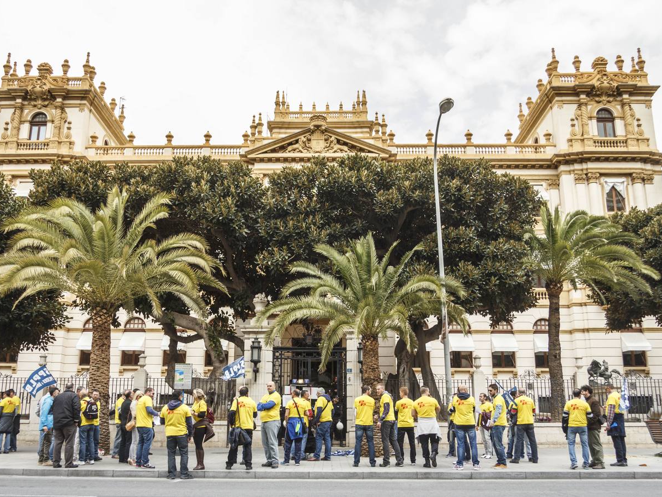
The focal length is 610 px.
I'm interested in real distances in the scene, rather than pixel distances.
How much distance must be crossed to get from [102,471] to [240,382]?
21.0 feet

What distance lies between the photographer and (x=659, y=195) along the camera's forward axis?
35570mm

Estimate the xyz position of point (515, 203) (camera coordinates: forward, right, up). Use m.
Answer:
(24.21, 7.30, 1.78)

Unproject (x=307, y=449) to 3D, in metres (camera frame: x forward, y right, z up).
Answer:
(16.13, -0.64, -5.35)

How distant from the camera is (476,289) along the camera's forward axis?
21.3m

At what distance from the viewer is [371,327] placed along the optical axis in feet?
54.5

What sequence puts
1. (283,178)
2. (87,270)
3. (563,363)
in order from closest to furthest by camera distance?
(87,270), (283,178), (563,363)

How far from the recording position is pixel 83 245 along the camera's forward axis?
54.0 ft

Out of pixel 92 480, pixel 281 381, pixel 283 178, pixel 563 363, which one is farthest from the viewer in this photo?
pixel 563 363

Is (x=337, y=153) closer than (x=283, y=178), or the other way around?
(x=283, y=178)

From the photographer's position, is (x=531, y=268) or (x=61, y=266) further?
(x=531, y=268)

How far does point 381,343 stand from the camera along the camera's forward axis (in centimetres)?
3430

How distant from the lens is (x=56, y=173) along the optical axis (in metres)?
22.8

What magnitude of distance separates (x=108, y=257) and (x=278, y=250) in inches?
267

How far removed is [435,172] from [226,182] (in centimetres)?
822

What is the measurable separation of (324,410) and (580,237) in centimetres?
1180

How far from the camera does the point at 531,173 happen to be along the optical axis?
36.6 metres

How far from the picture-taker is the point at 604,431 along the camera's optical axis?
19657 mm

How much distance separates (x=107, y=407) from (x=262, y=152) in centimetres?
2159

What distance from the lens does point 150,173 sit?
75.9ft

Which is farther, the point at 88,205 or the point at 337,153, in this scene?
the point at 337,153

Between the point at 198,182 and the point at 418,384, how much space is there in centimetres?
1086

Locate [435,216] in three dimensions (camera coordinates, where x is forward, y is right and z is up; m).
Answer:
(23.50, 4.03, 1.24)
